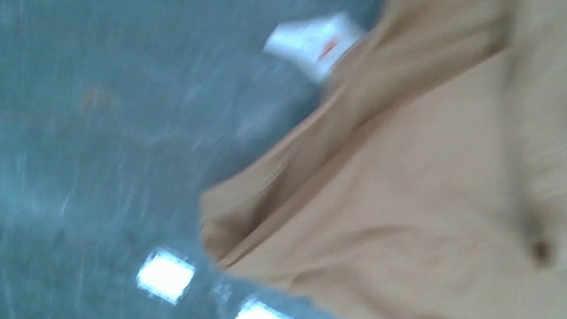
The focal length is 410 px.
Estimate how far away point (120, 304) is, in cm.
21.1
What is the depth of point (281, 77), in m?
0.190
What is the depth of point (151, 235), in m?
0.204
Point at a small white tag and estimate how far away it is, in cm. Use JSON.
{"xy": [309, 41], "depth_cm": 18.7}
